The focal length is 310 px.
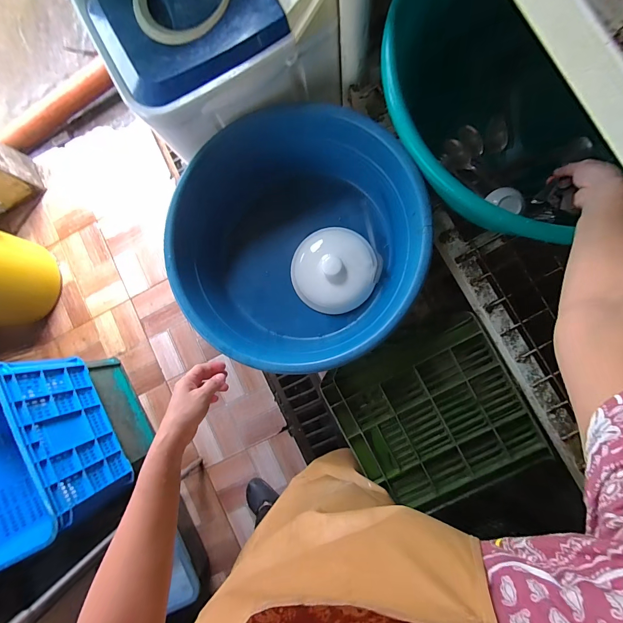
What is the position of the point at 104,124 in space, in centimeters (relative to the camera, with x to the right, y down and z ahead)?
(-87.8, -79.2, 136.0)

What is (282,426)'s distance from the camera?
123.0 centimetres

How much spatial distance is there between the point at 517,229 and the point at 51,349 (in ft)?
5.439

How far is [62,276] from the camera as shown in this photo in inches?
52.01

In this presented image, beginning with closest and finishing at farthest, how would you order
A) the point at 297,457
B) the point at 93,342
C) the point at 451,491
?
1. the point at 451,491
2. the point at 297,457
3. the point at 93,342

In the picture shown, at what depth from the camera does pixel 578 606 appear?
151 millimetres

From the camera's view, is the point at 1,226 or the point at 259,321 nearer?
the point at 259,321

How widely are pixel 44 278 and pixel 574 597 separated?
1775 mm

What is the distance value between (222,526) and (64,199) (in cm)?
151.6

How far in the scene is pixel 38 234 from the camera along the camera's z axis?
1348 millimetres

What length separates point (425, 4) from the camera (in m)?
0.483

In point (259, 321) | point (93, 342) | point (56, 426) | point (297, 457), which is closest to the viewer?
point (259, 321)

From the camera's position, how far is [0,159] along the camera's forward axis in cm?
119.5

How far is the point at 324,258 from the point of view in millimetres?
697

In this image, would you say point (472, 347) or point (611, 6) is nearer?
point (611, 6)

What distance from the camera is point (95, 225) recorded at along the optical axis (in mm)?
1342

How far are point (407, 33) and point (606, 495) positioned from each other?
0.615 m

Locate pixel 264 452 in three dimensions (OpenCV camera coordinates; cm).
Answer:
(-18.5, 56.5, 122.8)

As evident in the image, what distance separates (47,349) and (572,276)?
5.588ft

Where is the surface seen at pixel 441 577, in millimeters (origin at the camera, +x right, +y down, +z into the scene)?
(81, 166, 189)

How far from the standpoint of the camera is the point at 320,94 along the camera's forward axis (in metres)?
0.663

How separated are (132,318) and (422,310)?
3.794 feet
